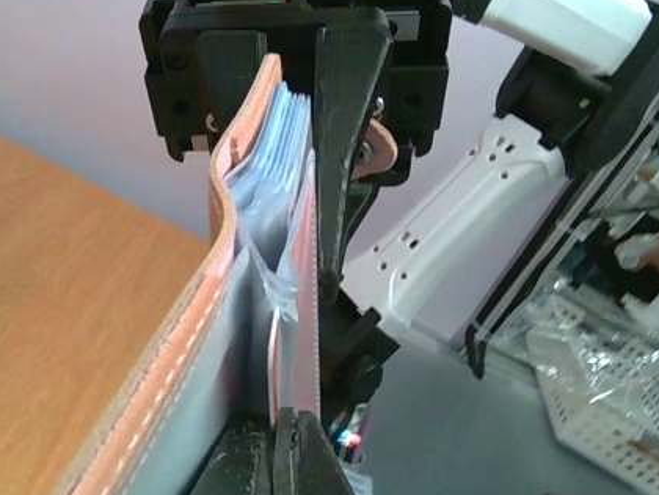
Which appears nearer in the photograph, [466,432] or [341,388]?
[341,388]

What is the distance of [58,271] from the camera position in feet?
1.916

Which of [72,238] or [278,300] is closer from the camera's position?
[278,300]

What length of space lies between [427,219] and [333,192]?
0.355 metres

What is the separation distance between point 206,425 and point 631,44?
1.426ft

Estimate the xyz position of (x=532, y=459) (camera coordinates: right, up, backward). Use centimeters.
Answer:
(23.3, -24.4, -74.2)

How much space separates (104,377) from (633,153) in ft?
2.073

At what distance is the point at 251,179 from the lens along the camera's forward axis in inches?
4.35

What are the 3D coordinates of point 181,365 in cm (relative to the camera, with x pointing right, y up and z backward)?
(-1.8, -1.5, -7.5)

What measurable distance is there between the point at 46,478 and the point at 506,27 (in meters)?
0.409

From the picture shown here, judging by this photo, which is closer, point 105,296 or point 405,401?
point 105,296

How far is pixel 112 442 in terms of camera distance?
0.214 ft

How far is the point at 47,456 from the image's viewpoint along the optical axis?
0.418 m

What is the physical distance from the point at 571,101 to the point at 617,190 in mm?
347

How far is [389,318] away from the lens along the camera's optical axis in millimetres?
489

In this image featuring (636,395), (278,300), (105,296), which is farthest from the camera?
(636,395)

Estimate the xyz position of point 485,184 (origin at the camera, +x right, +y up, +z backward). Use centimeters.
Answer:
(12.0, 4.9, -48.9)

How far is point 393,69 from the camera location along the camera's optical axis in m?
0.205

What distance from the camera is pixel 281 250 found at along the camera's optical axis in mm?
104

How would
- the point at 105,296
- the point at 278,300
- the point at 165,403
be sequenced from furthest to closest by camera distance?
the point at 105,296 > the point at 278,300 > the point at 165,403

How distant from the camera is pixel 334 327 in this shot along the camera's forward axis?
499 millimetres

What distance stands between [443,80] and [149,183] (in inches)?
25.48

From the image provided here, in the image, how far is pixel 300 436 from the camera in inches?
3.31
